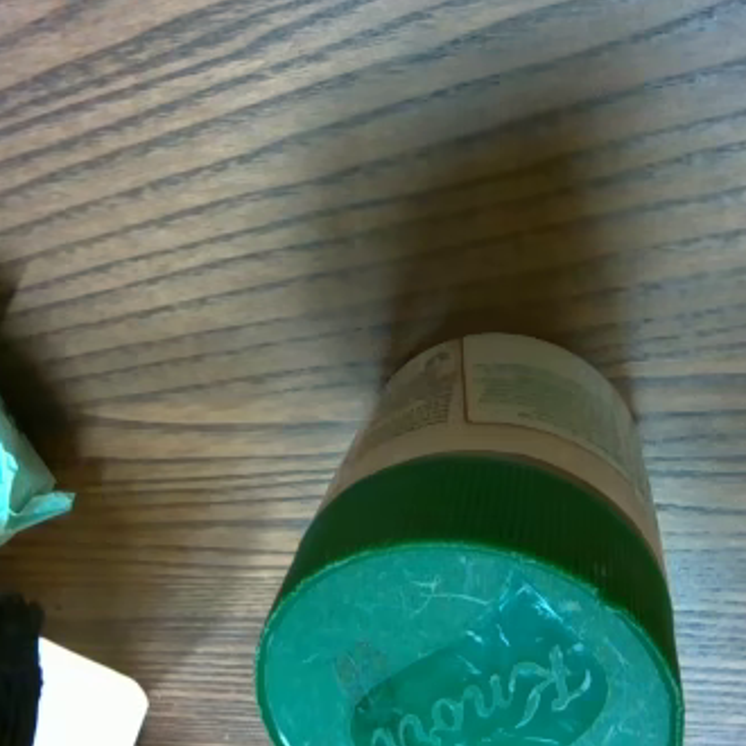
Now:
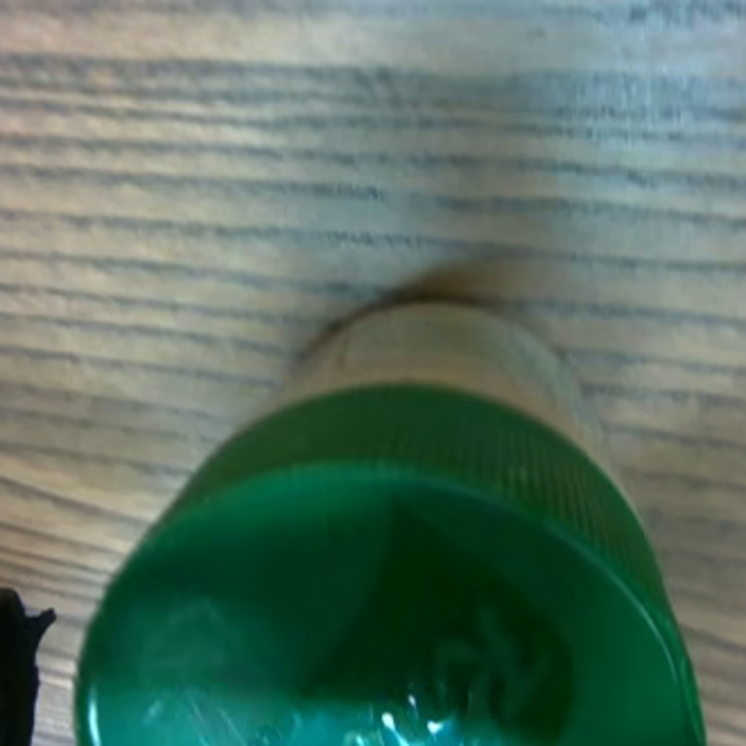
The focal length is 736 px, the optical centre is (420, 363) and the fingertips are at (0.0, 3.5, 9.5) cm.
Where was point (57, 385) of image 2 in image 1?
[166, 334]
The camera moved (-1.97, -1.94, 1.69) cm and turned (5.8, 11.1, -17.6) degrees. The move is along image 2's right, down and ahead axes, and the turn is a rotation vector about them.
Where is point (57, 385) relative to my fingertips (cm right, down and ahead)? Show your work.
In image 1: (166, 334)
Lens distortion: small
Corrected for the turn = (166, 334) rotated by (-5.8, -11.1, 17.6) degrees = (8, 303)
Parallax in y = 303 − 385 = -82 px
Pixels from centre = 303 − 363 = -60 px
Depth = (focal length × move down − pixels from centre × move ahead) ÷ parallax = (736 × (-1.94) − (-60) × 1.69) ÷ (-82) = (-1427.84 − (-101.4)) ÷ (-82) = -1326.44 ÷ (-82) = 16.2 cm
Right of the camera = (x − centre x) × depth ÷ focal length = (57 − 420) × 16.2 ÷ 736 = -8.0 cm
Down from the camera = (y − centre y) × depth ÷ focal length = (385 − 363) × 16.2 ÷ 736 = 0.5 cm
Offset = (right, down, depth) − fingertips = (-8.0, 0.5, 16.2) − (0.0, 3.5, 9.5) = (-8.0, -3.0, 6.7) cm
Would closing now pinch that exact spot? no
